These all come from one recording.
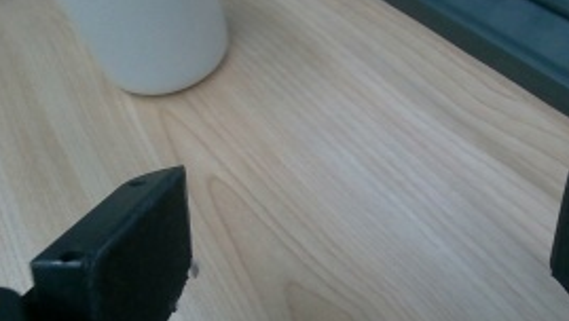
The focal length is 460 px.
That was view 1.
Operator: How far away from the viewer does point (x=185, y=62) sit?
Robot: About 21.7 centimetres
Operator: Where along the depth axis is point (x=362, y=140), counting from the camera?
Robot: About 19.8 centimetres
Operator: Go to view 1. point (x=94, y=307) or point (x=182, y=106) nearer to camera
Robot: Point (x=94, y=307)
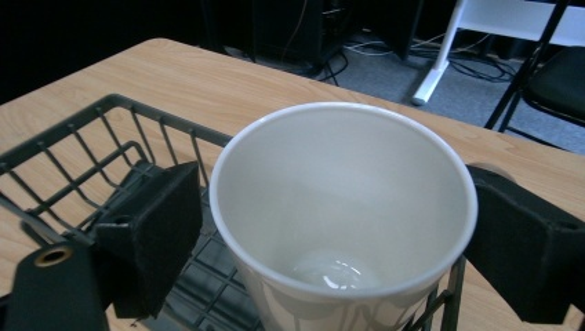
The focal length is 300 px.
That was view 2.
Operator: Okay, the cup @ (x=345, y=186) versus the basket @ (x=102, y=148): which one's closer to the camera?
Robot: The cup
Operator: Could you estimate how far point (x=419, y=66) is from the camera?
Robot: About 170.5 centimetres
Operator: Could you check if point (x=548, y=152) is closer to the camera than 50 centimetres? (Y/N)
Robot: Y
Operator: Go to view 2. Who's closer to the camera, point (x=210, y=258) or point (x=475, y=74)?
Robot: Point (x=210, y=258)
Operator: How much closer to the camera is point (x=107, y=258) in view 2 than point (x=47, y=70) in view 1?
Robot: 19.4 centimetres
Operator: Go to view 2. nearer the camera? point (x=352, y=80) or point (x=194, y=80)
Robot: Point (x=194, y=80)
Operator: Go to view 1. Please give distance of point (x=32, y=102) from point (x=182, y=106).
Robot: About 7.9 centimetres
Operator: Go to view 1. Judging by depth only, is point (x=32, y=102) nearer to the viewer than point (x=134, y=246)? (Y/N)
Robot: N
